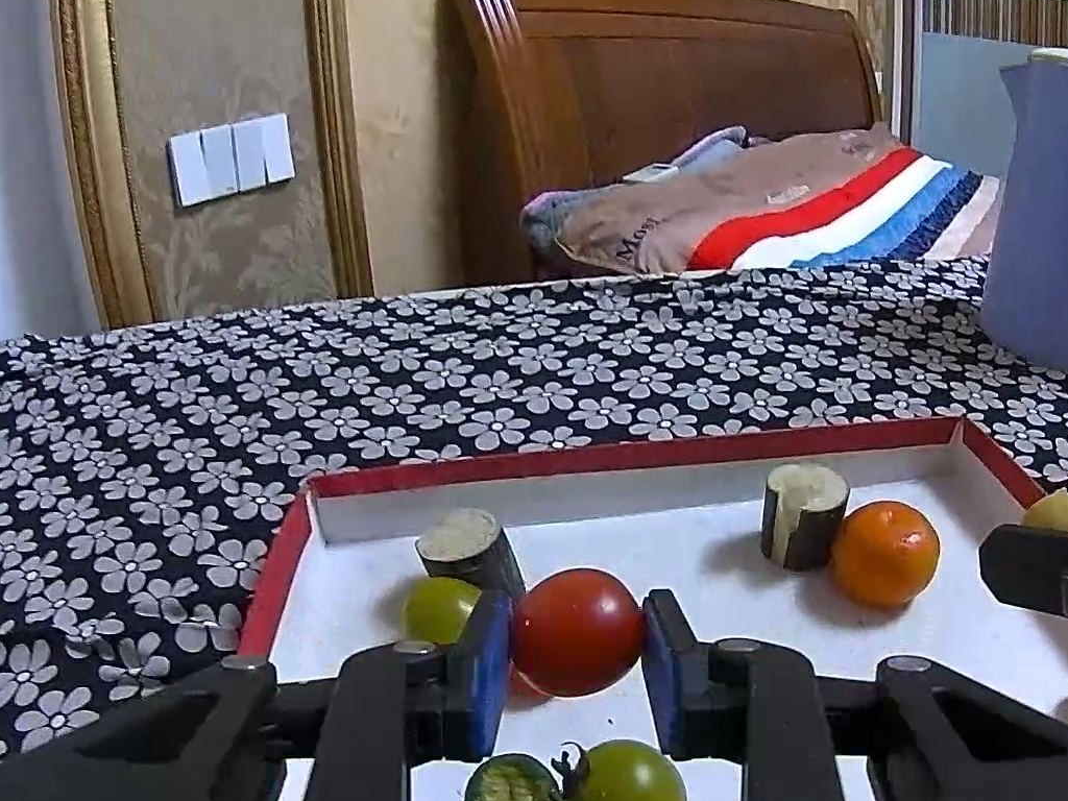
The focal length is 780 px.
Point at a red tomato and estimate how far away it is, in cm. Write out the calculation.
Position in the image: (579, 632)
Edges: (578, 568), (578, 697)
Apparent size = 697 - 568 = 129 px
True size: about 2.5 cm
Depth = focal length * true size / apparent size = 780 * 2.5 / 129 = 15.1 cm
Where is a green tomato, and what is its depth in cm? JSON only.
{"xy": [631, 783], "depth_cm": 19.6}
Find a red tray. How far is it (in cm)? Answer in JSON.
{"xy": [636, 452], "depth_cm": 34.1}
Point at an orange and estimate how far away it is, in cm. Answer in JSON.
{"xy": [887, 554], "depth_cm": 28.0}
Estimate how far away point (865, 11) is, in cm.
238.3
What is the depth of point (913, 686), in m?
0.088
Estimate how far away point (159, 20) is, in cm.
75.6
